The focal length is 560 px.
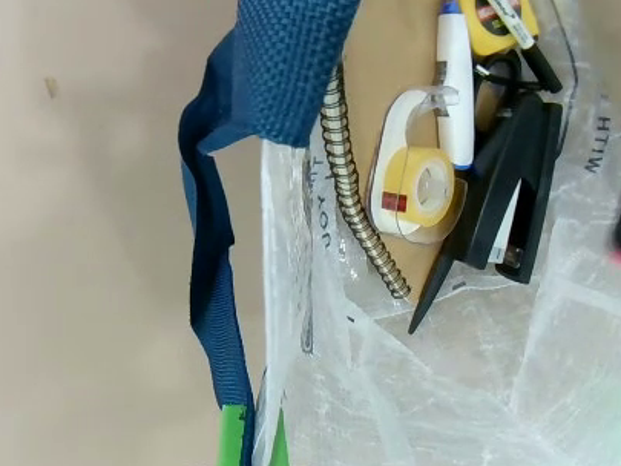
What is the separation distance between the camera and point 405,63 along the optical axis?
300 mm

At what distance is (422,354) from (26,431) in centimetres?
29.3

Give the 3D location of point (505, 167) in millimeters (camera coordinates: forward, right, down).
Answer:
(309, 113, -39)

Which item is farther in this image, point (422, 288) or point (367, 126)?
point (422, 288)

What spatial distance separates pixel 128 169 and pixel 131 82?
0.183 ft

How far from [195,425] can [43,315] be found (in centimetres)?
13.4

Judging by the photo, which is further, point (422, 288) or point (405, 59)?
point (422, 288)

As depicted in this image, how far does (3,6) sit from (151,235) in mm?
184

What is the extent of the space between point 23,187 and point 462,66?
28.3 centimetres

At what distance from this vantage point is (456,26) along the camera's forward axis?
0.305m

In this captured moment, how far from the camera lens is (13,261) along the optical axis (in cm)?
33.4

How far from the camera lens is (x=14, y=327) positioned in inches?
13.45

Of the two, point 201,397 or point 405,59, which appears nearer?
point 405,59

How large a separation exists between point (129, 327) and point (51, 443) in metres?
0.117

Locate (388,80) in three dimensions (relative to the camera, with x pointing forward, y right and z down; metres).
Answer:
(0.294, 0.043, -0.083)

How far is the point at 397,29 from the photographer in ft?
0.967

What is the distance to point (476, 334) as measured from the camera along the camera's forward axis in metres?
0.374

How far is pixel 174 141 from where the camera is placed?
0.340 m

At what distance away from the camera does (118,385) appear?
1.187 ft

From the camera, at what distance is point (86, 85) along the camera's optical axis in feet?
1.063

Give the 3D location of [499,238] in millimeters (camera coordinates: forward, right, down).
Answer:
(323, 114, 2)
